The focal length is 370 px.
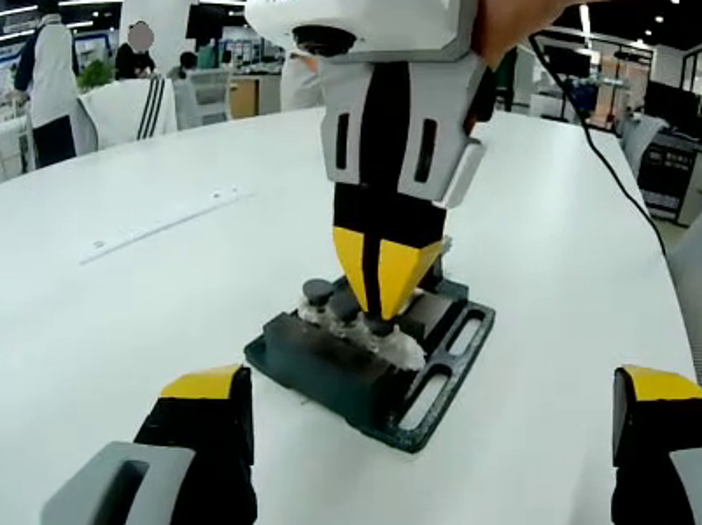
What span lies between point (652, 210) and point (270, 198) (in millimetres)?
2950

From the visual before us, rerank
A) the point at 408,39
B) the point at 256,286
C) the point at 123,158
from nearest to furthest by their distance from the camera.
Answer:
the point at 408,39, the point at 256,286, the point at 123,158

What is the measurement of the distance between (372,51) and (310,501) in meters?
0.220

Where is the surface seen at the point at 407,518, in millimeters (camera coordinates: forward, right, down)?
(159, 21, 136)

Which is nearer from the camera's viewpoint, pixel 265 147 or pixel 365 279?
pixel 365 279

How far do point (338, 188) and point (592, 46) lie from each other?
6.806m

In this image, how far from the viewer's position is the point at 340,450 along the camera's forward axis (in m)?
0.201

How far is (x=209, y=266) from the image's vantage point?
1.231 ft

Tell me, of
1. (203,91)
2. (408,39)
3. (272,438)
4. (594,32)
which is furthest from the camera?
(594,32)

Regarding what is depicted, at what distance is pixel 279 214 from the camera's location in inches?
19.57

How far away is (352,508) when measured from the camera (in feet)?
0.546

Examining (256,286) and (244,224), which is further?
(244,224)

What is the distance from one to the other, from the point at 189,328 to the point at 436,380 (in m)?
0.201

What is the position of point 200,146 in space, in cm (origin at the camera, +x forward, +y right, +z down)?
(85.6, -39.4, -27.7)

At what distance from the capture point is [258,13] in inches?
4.00

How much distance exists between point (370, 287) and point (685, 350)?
0.299 metres

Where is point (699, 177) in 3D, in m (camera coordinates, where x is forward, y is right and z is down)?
(1.778, 2.545, -0.556)

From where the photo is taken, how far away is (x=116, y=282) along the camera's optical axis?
0.336m

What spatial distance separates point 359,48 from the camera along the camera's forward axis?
12.7cm

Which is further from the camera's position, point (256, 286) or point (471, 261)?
point (471, 261)

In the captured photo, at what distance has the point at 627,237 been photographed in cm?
44.0

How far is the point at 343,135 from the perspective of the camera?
0.175 metres

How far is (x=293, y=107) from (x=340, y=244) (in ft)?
5.033
